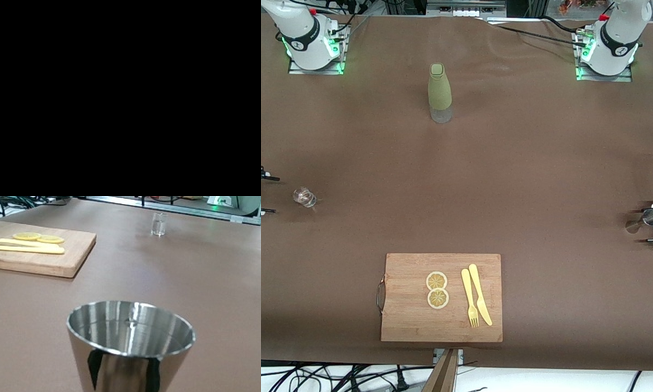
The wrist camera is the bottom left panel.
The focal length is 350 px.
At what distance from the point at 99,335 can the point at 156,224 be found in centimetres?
103.6

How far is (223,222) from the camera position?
5.839ft

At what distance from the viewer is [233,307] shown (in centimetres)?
53.8

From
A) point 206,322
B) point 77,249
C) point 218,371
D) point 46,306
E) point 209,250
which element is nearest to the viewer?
point 218,371

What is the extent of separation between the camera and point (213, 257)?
0.896m

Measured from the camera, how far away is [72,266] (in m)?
0.548

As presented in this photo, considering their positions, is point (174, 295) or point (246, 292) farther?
point (246, 292)

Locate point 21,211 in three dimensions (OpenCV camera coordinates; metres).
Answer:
(-0.360, -0.269, 1.155)

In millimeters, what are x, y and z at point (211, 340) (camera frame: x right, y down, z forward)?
(93, 55, 407)

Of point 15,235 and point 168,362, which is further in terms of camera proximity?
point 15,235

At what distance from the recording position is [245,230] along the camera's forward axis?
5.133 feet

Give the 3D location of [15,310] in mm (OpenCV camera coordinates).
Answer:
(-135, 19, 405)

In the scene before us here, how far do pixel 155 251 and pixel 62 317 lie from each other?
0.487m

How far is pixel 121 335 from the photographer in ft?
0.469

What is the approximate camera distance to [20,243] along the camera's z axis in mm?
623

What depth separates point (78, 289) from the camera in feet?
1.669

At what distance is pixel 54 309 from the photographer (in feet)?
1.394

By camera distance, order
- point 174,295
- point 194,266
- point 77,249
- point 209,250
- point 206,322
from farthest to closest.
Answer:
point 209,250
point 194,266
point 77,249
point 174,295
point 206,322

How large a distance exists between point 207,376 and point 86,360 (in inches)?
9.22

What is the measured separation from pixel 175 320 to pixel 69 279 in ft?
1.376

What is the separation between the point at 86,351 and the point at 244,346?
32.9 cm

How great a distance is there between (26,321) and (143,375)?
29.2cm

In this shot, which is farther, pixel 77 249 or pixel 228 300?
pixel 77 249
